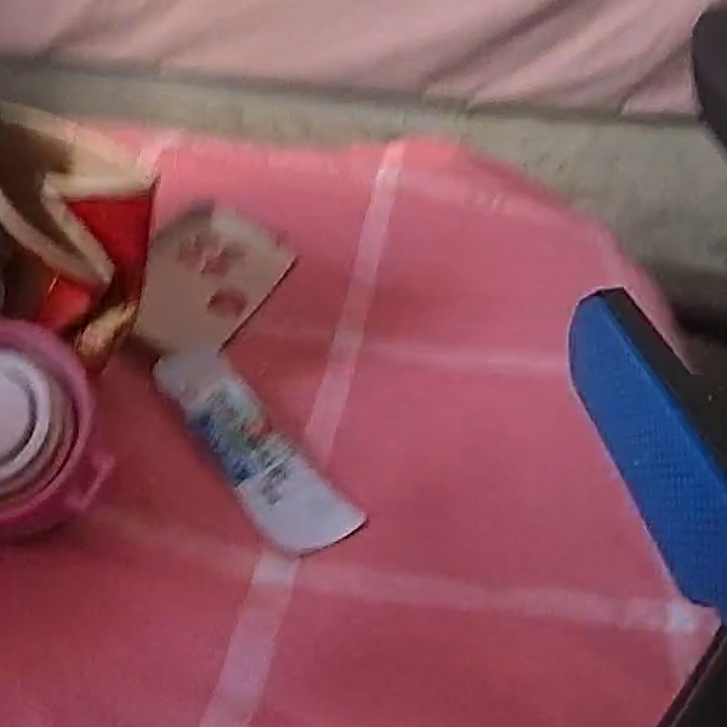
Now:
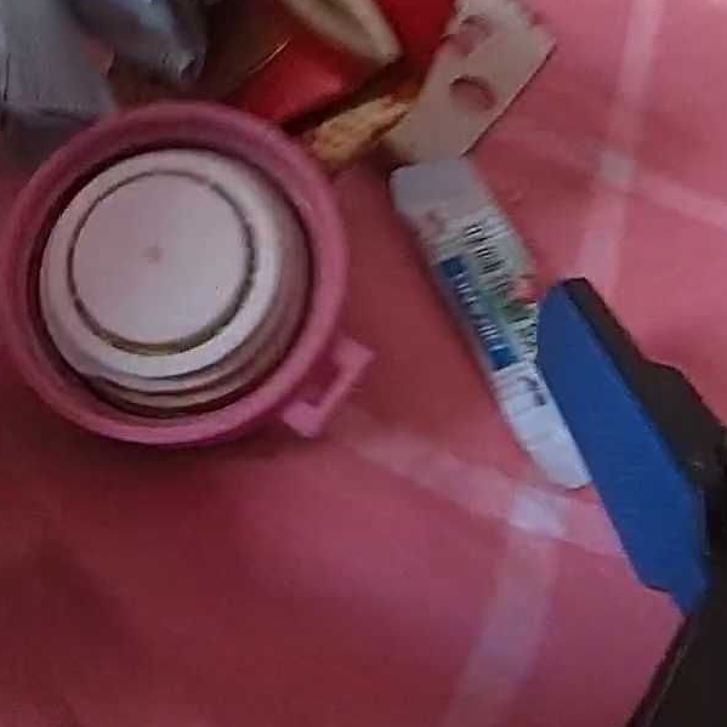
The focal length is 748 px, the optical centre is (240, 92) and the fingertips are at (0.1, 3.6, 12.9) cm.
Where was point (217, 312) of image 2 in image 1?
[16, 442]
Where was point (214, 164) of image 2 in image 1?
[8, 356]
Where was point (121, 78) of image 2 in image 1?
out of view
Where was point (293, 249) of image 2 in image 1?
[61, 401]
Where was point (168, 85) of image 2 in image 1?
out of view
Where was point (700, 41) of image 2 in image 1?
[429, 229]
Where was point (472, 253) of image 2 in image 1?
[218, 409]
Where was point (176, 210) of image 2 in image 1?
out of view
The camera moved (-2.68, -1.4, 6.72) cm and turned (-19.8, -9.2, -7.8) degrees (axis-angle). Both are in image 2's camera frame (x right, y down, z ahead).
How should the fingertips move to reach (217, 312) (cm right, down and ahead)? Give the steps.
Same point in image 1: (16, 442)
Lens distortion: too large to triangulate
Depth by eye: about 10.4 cm
Right of the camera = (x - centre x) * depth / focal length = (217 - 240) * 10.4 / 748 = -0.3 cm
Down from the camera = (y - centre y) * depth / focal length = (312 - 92) * 10.4 / 748 = 3.1 cm
From the fingertips = (right, down, depth) - fingertips = (-0.3, 3.1, 10.4) - (0.1, 3.6, 12.9) = (-0.4, -0.5, -2.5) cm
Between the fingers? maybe
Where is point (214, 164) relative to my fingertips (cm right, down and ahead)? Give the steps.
Same point in image 1: (8, 356)
Lens distortion: too large to triangulate
Depth by eye: about 11.4 cm
Right of the camera = (x - centre x) * depth / focal length = (214 - 240) * 11.4 / 748 = -0.4 cm
Down from the camera = (y - centre y) * depth / focal length = (164 - 92) * 11.4 / 748 = 1.1 cm
From the fingertips = (right, down, depth) - fingertips = (-0.4, 1.1, 11.4) - (0.1, 3.6, 12.9) = (-0.5, -2.5, -1.5) cm
Between the fingers? no
